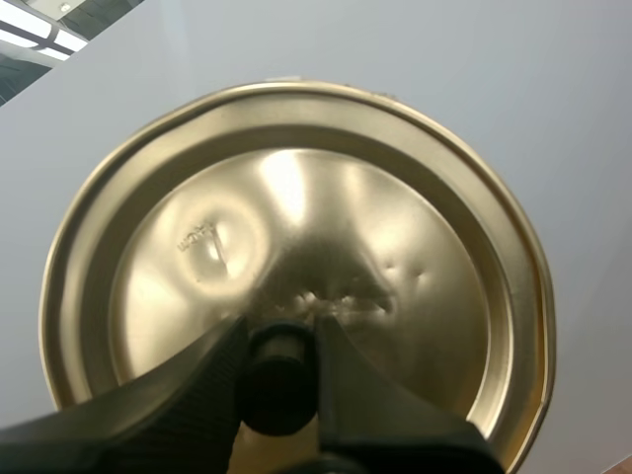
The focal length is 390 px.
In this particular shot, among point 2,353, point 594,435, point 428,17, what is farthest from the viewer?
point 594,435

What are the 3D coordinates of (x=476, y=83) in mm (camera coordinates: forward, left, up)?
(344, -138, 138)

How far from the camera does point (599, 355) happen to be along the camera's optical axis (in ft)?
1.569

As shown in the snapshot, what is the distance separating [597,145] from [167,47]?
0.428m

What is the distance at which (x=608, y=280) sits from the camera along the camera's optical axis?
444 mm

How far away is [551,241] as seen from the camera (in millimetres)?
412

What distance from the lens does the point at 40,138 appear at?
1.195ft

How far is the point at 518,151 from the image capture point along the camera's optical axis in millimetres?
370

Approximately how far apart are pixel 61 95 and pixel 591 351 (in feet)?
2.148

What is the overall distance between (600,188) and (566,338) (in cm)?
18.5

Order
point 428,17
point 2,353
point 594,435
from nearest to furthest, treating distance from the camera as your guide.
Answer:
point 428,17 < point 2,353 < point 594,435

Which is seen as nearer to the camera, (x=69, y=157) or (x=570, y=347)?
(x=69, y=157)

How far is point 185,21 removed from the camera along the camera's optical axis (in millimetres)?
344

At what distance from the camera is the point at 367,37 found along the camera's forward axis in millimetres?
334

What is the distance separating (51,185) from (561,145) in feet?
1.641

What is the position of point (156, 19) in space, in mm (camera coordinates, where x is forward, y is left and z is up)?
(345, 151, 197)

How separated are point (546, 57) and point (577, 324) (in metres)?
0.307

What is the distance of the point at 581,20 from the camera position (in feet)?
1.115

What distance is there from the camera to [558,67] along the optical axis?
1.146 feet

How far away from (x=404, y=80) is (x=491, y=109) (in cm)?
8.6

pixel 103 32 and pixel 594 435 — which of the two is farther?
pixel 594 435

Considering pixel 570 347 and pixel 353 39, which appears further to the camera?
pixel 570 347

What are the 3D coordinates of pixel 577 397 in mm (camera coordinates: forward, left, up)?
(495, -331, -211)
